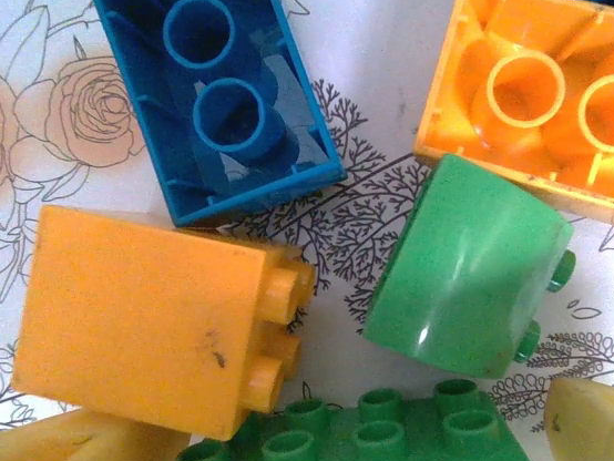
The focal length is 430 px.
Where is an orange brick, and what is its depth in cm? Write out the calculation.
Location: (144, 323)
Opposite edges: (25, 302), (298, 351)
Size in the image = sqrt((298 - 25)^2 + (351 - 302)^2) = 277 px
Real size: about 4.8 cm
Depth = focal length * real size / size in the image = 430 * 4.8 / 277 = 7.5 cm
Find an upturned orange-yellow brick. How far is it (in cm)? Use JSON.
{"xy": [576, 112], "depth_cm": 7.3}
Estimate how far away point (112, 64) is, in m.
0.10
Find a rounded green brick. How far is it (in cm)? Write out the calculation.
Location: (488, 245)
Opposite edges: (432, 365), (517, 186)
Size in the image = sqrt((517 - 432)^2 + (365 - 186)^2) = 198 px
Real size: about 3.1 cm
Depth = focal length * real size / size in the image = 430 * 3.1 / 198 = 6.7 cm
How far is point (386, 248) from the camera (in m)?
0.10
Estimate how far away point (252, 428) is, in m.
0.09
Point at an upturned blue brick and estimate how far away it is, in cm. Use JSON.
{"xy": [222, 101], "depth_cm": 8.1}
